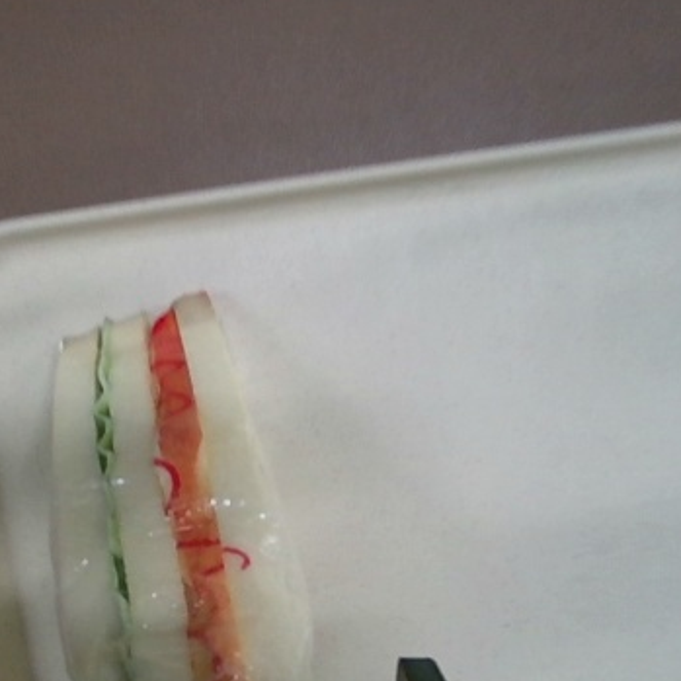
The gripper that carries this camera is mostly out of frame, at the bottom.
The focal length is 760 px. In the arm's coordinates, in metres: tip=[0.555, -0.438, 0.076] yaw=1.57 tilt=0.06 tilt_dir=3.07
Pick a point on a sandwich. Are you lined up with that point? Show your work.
Sandwich: pixel (182, 592)
Going straight down, the gripper lands at: (179, 668)
Error right in the picture: about 0.001 m
Error up in the picture: about 0.015 m
Picture right, in the arm's axes = (cos(yaw), sin(yaw)) = (cos(1.57), sin(1.57)) = (0.001, 1.000)
Picture up, in the arm's axes = (-sin(yaw), cos(yaw)) = (-1.000, 0.001)
Move = error right * picture right + error up * picture up = 0.001 * (0.001, 1.000) + 0.015 * (-1.000, 0.001) = (-0.015, 0.001) m
Target = tip + move = (0.555, -0.438) + (-0.015, 0.001) = (0.540, -0.437) m
Length of the move = sqrt((-0.015)^2 + 0.001^2) = 0.015 m
Lined up (within 0.02 m)? 0.015 < 0.02, so yes
